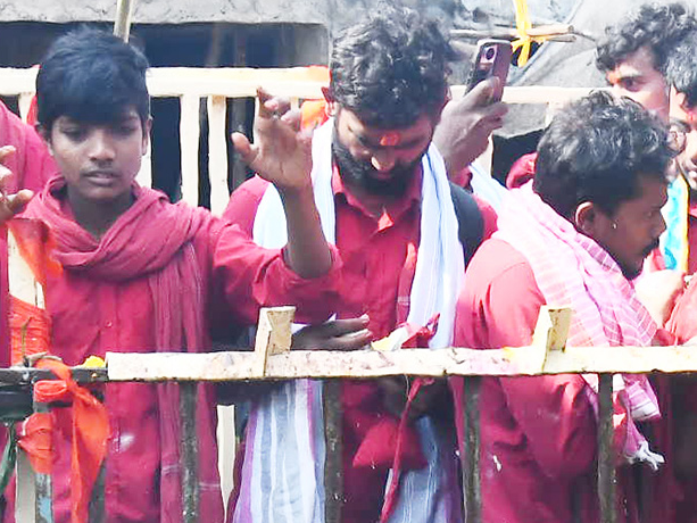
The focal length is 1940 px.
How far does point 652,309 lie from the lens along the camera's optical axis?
4254mm

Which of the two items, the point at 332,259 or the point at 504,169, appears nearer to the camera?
the point at 332,259

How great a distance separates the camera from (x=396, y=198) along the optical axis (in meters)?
4.19

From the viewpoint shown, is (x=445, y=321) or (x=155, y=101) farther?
(x=155, y=101)

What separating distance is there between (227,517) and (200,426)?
11.7 inches

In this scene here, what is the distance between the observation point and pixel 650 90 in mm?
5214

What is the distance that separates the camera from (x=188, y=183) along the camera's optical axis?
19.4ft

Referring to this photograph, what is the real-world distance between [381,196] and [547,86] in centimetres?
289

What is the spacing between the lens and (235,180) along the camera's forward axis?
6.70 meters

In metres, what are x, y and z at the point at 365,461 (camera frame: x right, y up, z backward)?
(0.03, -0.40, -3.86)

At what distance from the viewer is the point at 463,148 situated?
4630mm

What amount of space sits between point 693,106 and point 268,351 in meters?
2.07

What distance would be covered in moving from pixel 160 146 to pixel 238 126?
1053mm

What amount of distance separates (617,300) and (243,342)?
761 millimetres

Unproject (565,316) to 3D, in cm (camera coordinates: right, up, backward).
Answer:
(33, -8, -299)

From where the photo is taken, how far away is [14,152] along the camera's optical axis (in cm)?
373

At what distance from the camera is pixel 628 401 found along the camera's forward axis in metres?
3.47

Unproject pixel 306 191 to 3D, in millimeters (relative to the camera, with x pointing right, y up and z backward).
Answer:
(-78, 129, -3610)

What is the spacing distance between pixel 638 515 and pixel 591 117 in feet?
2.80

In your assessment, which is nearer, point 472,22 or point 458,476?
point 458,476

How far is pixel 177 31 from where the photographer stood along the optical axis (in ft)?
24.3
